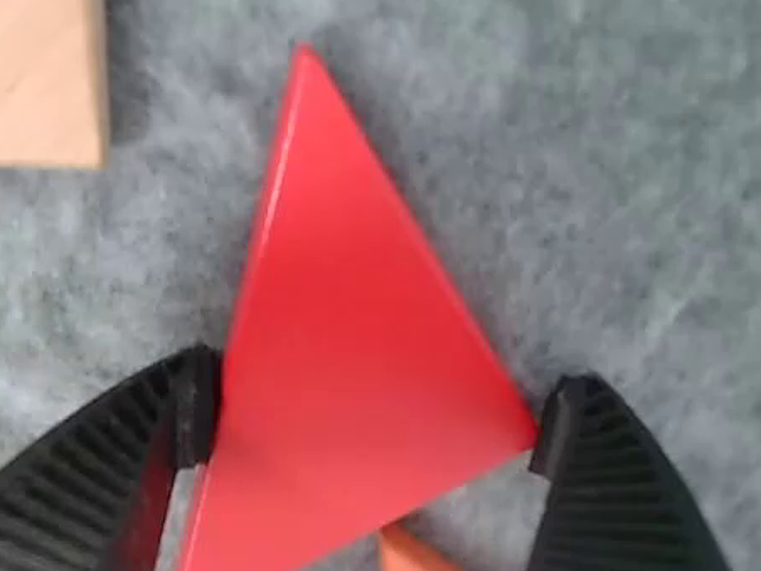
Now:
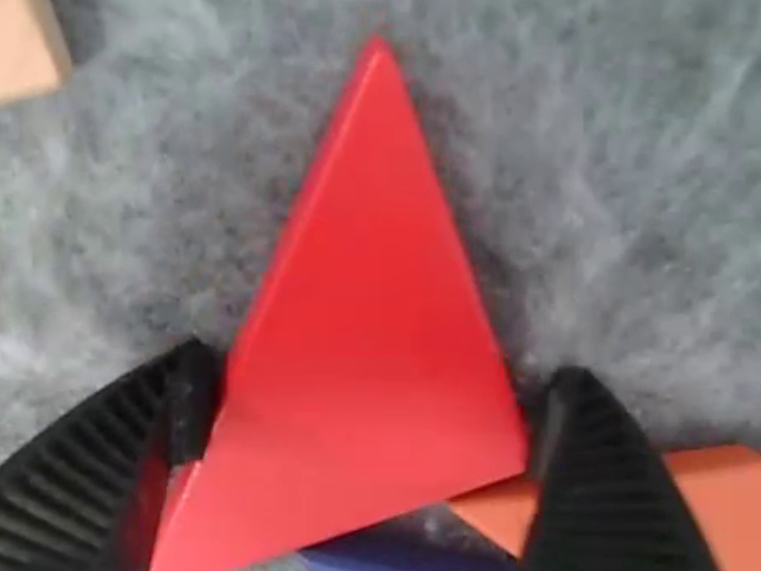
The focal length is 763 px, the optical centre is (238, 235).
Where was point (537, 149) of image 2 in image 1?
[499, 328]
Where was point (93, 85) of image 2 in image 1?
[122, 165]
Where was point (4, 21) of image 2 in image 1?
[65, 98]
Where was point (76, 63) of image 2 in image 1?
[113, 142]
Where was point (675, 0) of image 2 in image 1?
[646, 238]
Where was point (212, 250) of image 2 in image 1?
[187, 340]
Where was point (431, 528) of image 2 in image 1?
out of view
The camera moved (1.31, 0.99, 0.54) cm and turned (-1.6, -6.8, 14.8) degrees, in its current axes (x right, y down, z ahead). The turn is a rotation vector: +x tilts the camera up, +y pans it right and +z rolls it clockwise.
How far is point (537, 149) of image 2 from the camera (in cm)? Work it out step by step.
Same point in image 1: (499, 328)
Lens distortion: small
Corrected for the turn = (499, 328) rotated by (1.6, 6.8, -14.8) degrees = (617, 226)
Shift in x = 617 - 537 = 80 px
Pixels from centre = 617 - 238 = 379 px
Depth = (focal length × move right - pixels from centre × move ahead) / shift = (763 × 1.31 - 379 × 0.54) / 80 = (999.53 - 204.66) / 80 = 794.87 / 80 = 9.9 cm
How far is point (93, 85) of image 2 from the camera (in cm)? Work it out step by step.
Same point in image 1: (122, 165)
Lens distortion: small
Corrected for the turn = (122, 165) rotated by (1.6, 6.8, -14.8) degrees = (196, 165)
Shift in x = 196 - 93 = 103 px
Pixels from centre = 196 - 238 = -42 px
Depth = (focal length × move right - pixels from centre × move ahead) / shift = (763 × 1.31 - (-42) × 0.54) / 103 = (999.53 - (-22.68)) / 103 = 1022.21 / 103 = 9.9 cm
